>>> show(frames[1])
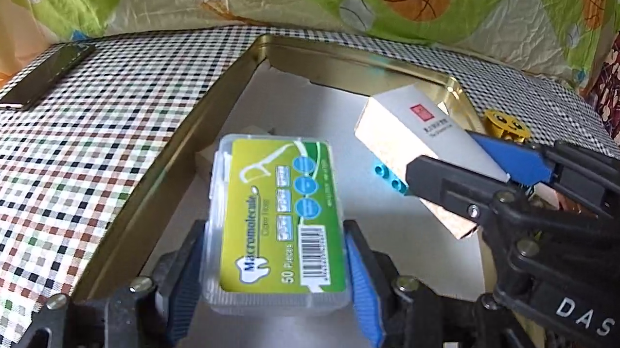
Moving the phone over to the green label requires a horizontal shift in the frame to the right.
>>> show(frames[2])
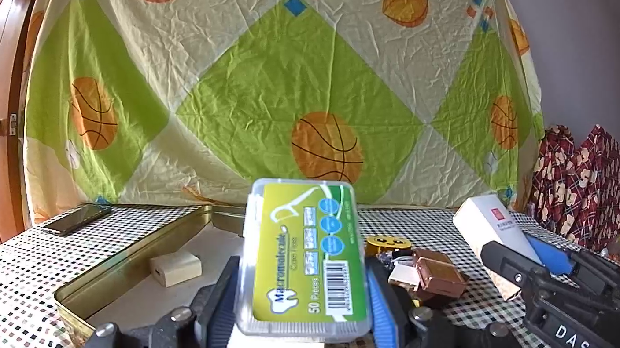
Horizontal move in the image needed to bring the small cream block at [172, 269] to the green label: right.
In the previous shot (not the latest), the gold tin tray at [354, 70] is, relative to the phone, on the right.
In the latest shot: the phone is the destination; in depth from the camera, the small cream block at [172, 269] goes farther
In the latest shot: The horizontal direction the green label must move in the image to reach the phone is left.
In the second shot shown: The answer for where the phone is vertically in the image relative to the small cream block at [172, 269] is up.
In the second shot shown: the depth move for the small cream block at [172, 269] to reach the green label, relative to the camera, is closer
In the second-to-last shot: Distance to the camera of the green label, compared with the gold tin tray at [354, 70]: closer.
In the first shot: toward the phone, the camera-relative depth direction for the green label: farther
